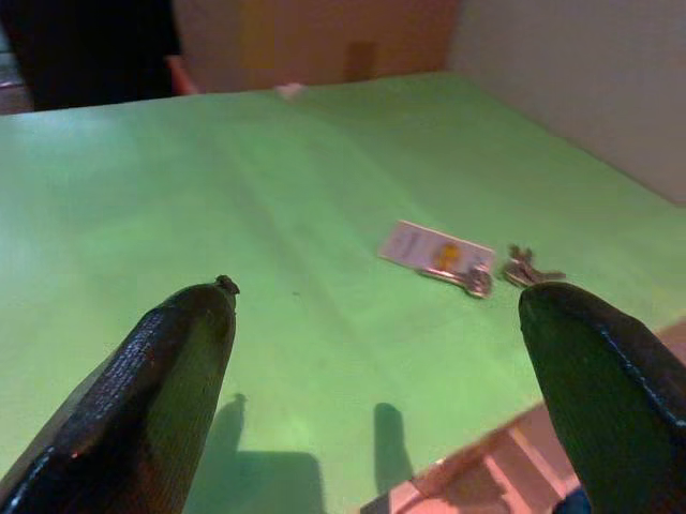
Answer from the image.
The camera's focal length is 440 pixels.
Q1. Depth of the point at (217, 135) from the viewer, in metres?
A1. Estimated at 0.465 m.

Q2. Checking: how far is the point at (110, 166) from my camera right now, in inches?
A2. Looks like 16.2 in.

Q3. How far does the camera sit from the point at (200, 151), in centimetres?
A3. About 44.1 cm from the camera.

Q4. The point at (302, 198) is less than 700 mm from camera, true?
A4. Yes.

